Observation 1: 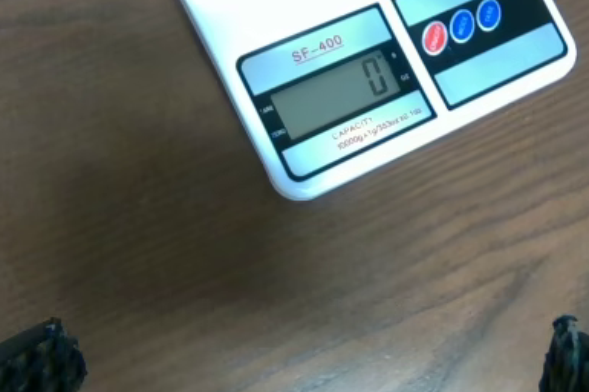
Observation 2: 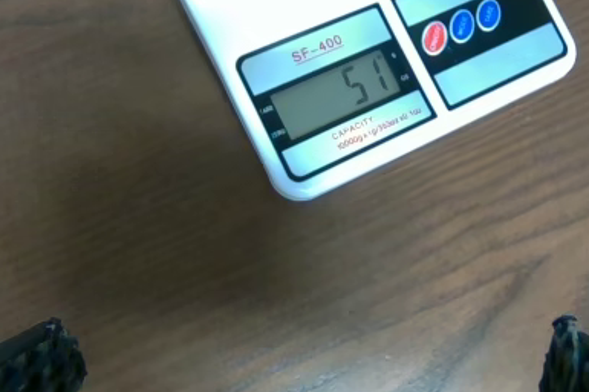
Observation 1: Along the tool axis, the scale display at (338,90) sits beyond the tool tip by 13 centimetres.
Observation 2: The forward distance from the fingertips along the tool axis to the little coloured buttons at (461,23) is 15 centimetres.
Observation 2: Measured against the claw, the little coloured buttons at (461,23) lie right.
